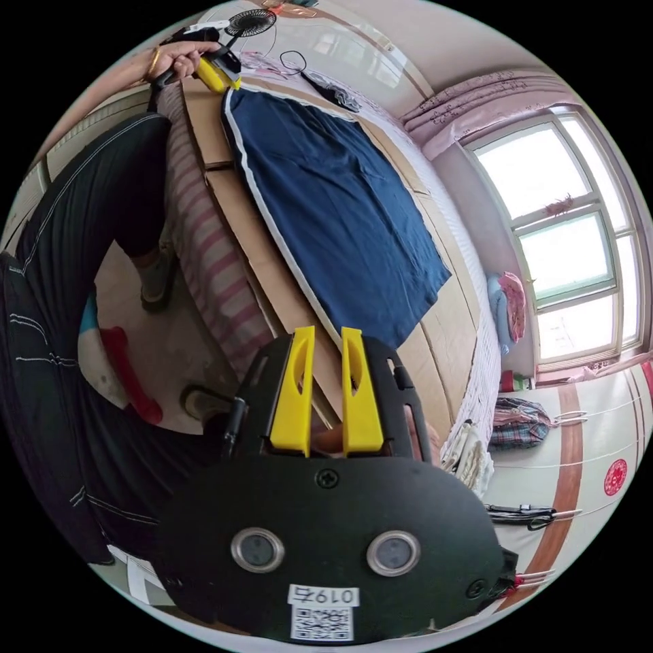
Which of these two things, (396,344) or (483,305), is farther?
(483,305)

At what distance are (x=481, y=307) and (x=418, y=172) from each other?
113.8 centimetres

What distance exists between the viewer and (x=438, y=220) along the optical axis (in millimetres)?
814

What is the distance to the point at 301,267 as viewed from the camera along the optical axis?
26.4cm

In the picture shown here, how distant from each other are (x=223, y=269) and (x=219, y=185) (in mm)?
142

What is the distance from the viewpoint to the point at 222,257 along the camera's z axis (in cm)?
25.1

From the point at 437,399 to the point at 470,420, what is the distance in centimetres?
42.9

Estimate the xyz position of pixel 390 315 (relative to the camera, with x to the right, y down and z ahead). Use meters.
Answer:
(0.131, -0.035, 0.373)

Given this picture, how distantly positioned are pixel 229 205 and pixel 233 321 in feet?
0.593

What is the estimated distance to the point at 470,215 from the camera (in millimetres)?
1668

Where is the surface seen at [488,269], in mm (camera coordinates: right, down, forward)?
(2054, -805, 1830)

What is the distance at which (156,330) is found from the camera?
671 millimetres

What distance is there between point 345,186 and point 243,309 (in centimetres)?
36.4

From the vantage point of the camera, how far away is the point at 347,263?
32.9 centimetres

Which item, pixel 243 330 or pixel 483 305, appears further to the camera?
pixel 483 305

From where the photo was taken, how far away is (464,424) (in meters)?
0.629

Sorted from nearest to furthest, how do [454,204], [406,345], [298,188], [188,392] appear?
[298,188] → [406,345] → [188,392] → [454,204]

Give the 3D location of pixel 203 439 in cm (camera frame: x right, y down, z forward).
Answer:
(-24.9, 21.6, 30.1)

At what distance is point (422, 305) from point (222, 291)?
449 mm

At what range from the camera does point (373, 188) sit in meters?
0.438

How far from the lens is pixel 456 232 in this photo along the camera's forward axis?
117.9 cm

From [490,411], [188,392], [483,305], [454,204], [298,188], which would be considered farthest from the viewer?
[454,204]

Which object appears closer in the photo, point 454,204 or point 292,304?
point 292,304
